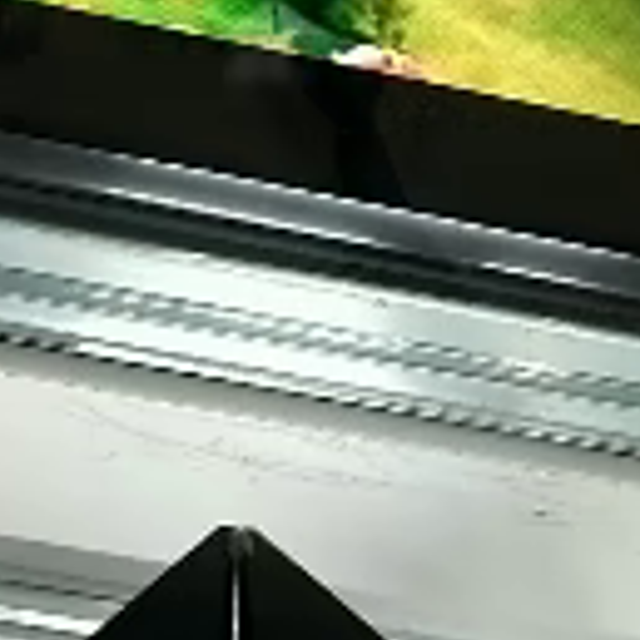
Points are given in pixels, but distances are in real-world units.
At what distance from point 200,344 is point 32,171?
7.0 centimetres

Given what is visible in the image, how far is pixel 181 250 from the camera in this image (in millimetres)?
328

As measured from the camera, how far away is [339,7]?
0.298m

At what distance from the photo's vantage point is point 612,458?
36.5 centimetres

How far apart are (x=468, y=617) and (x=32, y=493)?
15.4 cm

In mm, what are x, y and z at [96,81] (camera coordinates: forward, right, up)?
(306, -60, 63)

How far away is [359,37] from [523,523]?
0.166 metres

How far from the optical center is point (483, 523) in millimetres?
372

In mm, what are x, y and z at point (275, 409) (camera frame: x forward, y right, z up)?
(351, -14, -28)

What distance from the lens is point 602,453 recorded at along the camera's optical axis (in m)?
0.365

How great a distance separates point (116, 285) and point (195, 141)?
4.9 centimetres

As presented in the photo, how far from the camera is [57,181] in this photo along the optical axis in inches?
12.52

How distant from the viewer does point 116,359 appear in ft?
1.120

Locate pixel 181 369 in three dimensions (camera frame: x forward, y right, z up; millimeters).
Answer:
(344, -42, -15)

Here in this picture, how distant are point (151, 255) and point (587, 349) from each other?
0.133 meters

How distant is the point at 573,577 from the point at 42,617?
0.181 m

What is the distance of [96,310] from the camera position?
0.334 meters

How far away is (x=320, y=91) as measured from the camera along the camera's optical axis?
0.310 m
